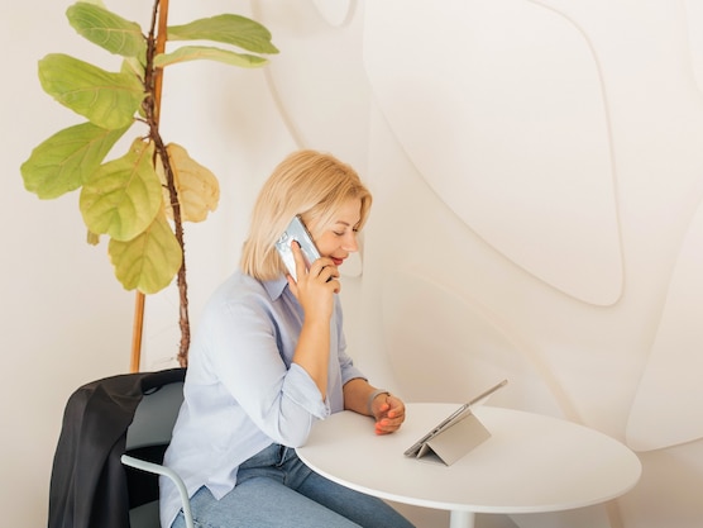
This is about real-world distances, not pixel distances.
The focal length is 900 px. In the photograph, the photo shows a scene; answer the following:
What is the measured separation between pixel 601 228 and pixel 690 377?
1.33 feet

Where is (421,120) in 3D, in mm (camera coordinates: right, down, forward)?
(193, -393, 2484)

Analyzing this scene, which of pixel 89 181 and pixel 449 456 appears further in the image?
pixel 89 181

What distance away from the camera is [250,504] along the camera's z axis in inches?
71.8

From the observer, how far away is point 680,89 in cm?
205

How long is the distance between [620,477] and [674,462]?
1.61ft

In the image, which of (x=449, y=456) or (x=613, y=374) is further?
(x=613, y=374)

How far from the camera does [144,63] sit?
2.43 metres

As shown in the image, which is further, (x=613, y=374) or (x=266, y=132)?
(x=266, y=132)

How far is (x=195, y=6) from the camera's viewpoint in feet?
9.96

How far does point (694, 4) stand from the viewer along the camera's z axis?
6.57 feet

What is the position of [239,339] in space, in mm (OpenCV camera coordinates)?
(-228, 154, 1835)

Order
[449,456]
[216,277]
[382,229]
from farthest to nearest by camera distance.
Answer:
[216,277]
[382,229]
[449,456]

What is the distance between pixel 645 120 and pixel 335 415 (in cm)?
100

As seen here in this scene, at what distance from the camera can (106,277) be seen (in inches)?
117

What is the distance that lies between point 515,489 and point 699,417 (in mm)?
648

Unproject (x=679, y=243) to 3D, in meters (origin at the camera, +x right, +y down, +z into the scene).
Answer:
(0.76, -0.05, 2.10)

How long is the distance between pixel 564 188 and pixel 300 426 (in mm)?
928

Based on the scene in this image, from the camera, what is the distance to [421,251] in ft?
8.37

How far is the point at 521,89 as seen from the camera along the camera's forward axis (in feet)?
7.50

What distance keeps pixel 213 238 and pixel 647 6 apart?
1.63m

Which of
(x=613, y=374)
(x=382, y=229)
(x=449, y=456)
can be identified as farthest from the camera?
(x=382, y=229)

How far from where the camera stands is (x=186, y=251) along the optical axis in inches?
126
